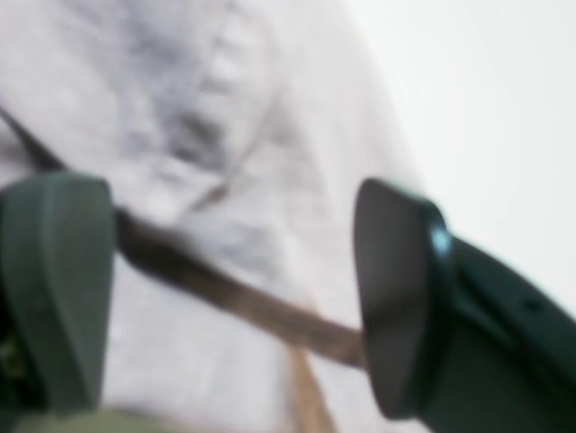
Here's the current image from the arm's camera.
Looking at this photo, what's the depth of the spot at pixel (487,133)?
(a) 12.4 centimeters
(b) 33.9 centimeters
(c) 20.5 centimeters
(c)
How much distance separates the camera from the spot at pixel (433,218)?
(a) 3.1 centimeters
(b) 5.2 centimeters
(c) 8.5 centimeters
(c)
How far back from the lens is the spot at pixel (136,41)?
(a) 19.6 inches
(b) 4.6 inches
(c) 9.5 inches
(b)
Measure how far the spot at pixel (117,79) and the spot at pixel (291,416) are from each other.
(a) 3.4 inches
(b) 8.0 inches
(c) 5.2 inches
(a)
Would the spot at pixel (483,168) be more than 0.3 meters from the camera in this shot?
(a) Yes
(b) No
(b)
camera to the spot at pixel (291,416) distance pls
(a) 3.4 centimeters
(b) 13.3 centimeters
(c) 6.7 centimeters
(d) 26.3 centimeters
(b)
